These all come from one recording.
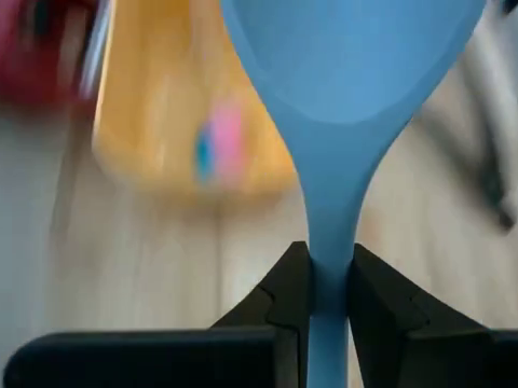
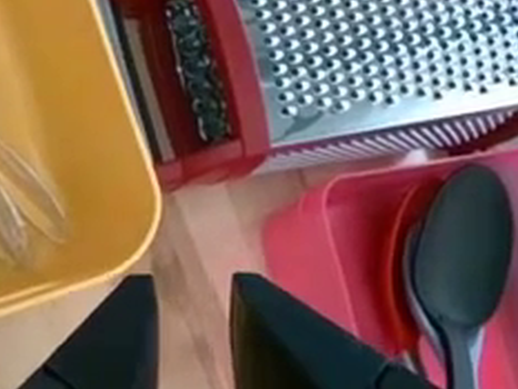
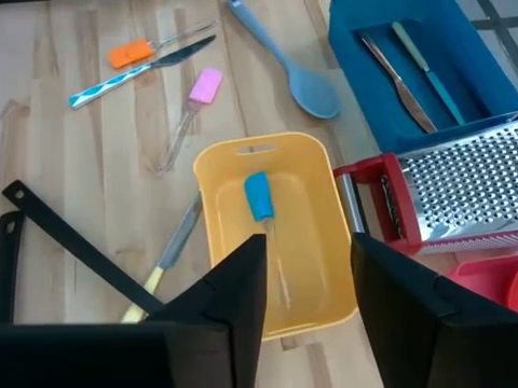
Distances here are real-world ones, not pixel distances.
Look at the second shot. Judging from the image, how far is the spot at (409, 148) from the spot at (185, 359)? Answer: About 17.2 cm
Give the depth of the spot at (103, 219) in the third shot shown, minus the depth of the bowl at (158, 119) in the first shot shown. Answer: 13.0 cm
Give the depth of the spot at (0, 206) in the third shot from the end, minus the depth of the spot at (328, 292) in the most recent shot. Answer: -13.1 cm
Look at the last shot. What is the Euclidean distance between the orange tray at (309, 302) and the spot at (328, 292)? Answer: About 2.3 cm
